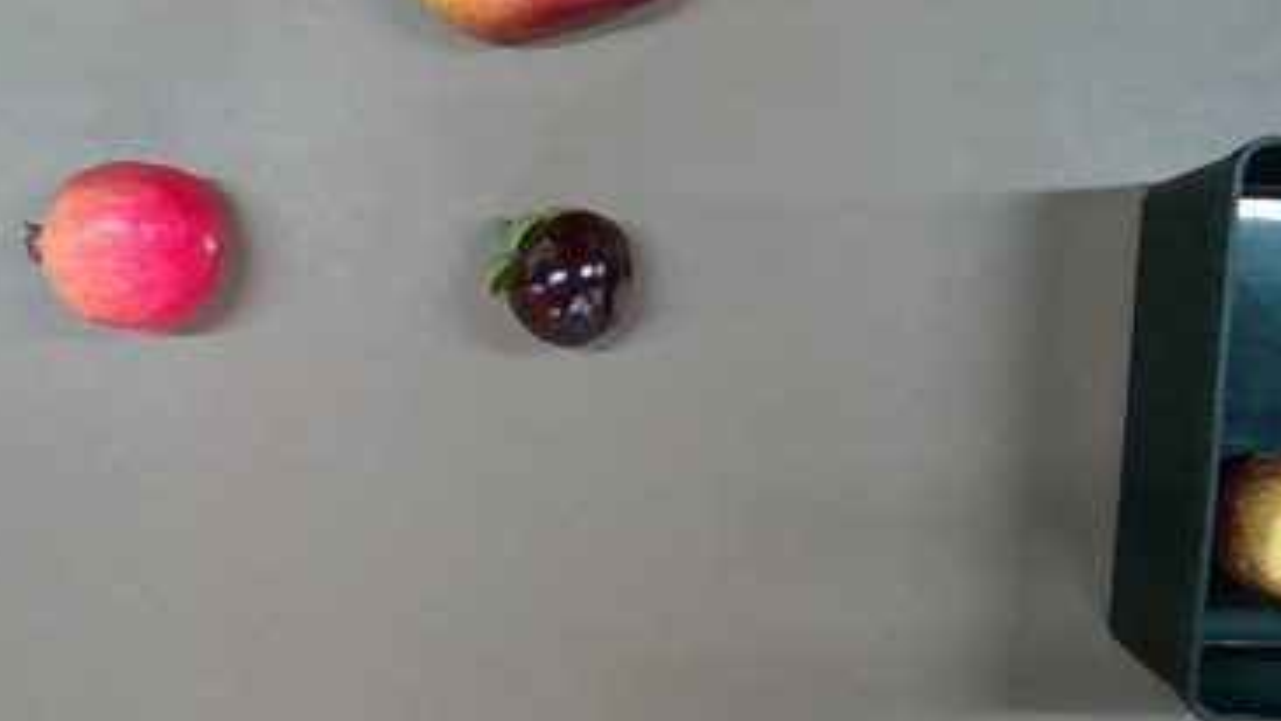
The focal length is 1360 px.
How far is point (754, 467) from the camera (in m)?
0.659
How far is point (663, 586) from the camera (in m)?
0.669
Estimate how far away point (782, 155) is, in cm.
63.8
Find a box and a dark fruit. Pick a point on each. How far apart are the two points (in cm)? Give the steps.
Box: pixel (1167, 439), depth ≈ 60.1 cm
Dark fruit: pixel (572, 274), depth ≈ 59.9 cm
Offset across the image ≈ 27.5 cm
Depth offset = 60.1 - 59.9 = 0.2 cm
Distance = √(offset across the image² + depth offset²) = √(27.5² + 0.2²) = 27.5 cm
